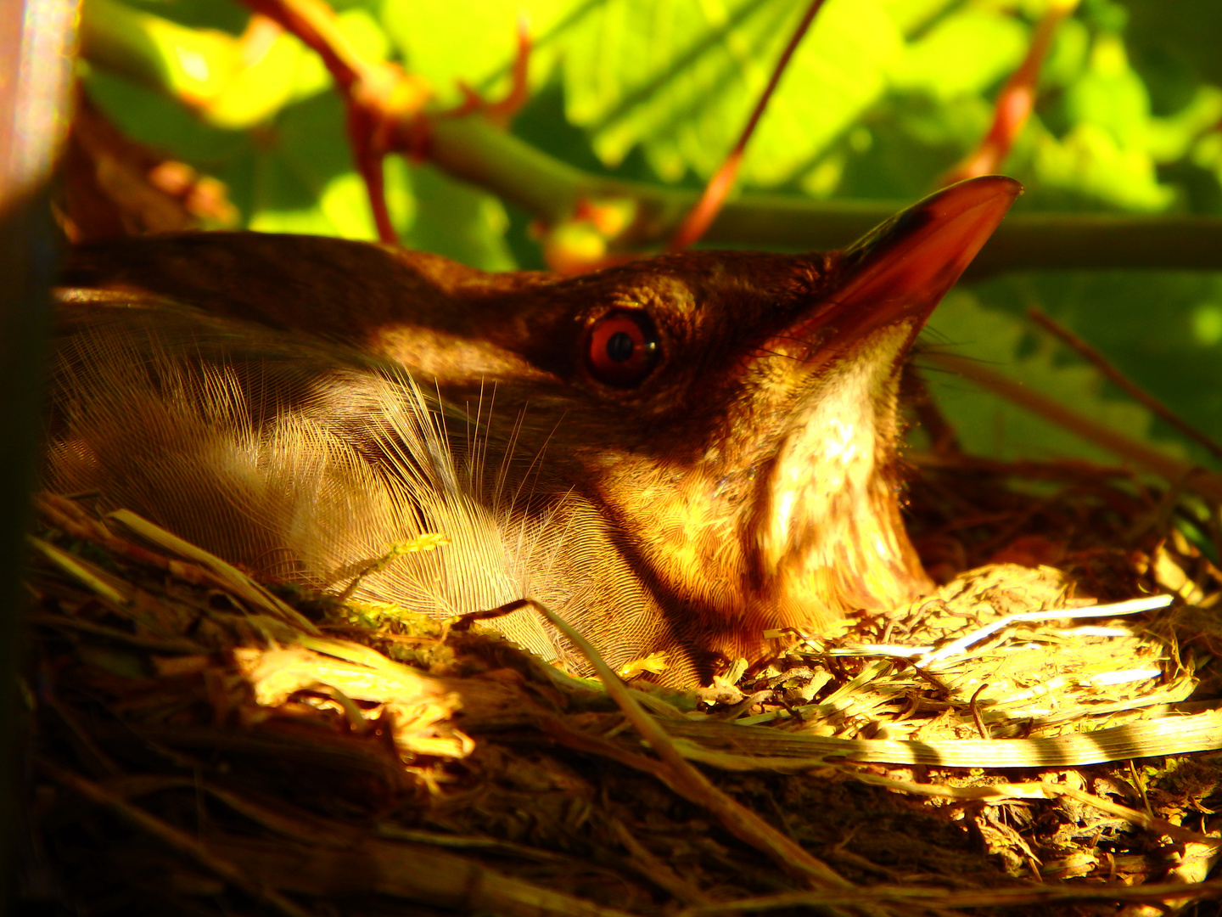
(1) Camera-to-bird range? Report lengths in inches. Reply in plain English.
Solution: The bird sits about 7.1 inches away.
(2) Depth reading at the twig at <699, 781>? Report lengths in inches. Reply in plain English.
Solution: Around 5.6 inches.
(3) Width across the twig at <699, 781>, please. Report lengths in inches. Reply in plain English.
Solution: Just about 0.1 inches.
